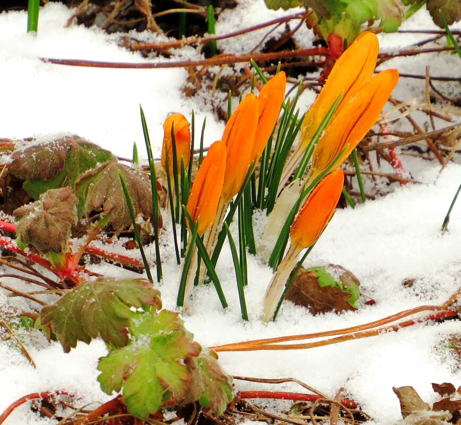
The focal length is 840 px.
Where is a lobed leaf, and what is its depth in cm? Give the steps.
Pixel: (98, 310)
Edge pixels: (43, 324), (158, 291)
Size in pixels = sqrt((158 - 43)^2 + (324 - 291)^2) = 120 px
Actual size ≈ 3.8 cm
Distance = focal length * actual size / size in pixels = 840 * 3.8 / 120 = 26.6 cm
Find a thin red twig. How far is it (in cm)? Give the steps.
Pixel: (290, 396)
Edge pixels: (238, 392), (358, 405)
Size in pixels = sqrt((358 - 238)^2 + (405 - 392)^2) = 121 px
Actual size ≈ 4.2 cm
Distance = focal length * actual size / size in pixels = 840 * 4.2 / 121 = 29.2 cm
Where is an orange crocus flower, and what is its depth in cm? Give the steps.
Pixel: (342, 86)
Edge pixels: (279, 187), (376, 37)
Size in pixels = sqrt((376 - 279)^2 + (187 - 37)^2) = 179 px
Actual size ≈ 6.5 cm
Distance = focal length * actual size / size in pixels = 840 * 6.5 / 179 = 30.5 cm
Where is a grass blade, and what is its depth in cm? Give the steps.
Pixel: (155, 218)
Edge pixels: (151, 158), (158, 282)
Size in pixels = sqrt((158 - 151)^2 + (282 - 158)^2) = 124 px
Actual size ≈ 4.5 cm
Distance = focal length * actual size / size in pixels = 840 * 4.5 / 124 = 30.5 cm
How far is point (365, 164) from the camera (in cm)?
44.5
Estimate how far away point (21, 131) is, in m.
0.400
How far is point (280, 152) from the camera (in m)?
0.337
